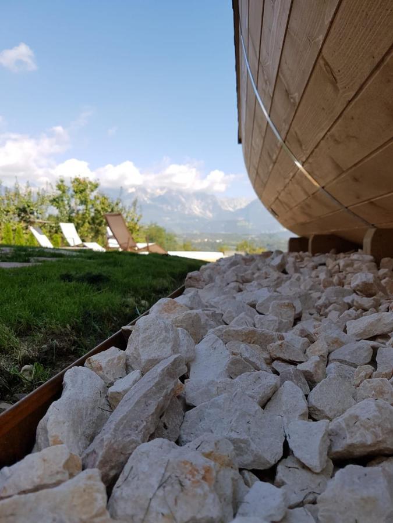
> How far back from the lens is the metal cable at <282, 142> in centimeters? Answer in a sentence.
The distance from the camera to the metal cable at <282, 142> comes out to 288cm.
> Point <274, 353> nearer to the lens than point <109, 438>? Reply YES or NO.
NO
> the depth at point <218, 386> in centimeters? Tell me briefly.
The range from the camera to point <218, 386> is 185cm.
> What depth does the camera see point <227, 419> at in centimeters? Tell me briefly.
The range from the camera to point <227, 419> is 174cm.
> Give the 3D distance separating point <274, 353> and the metal cable at <282, 142>. Answer in centimeters. Answer in a sentence.
The 3D distance between point <274, 353> and the metal cable at <282, 142> comes to 131cm.
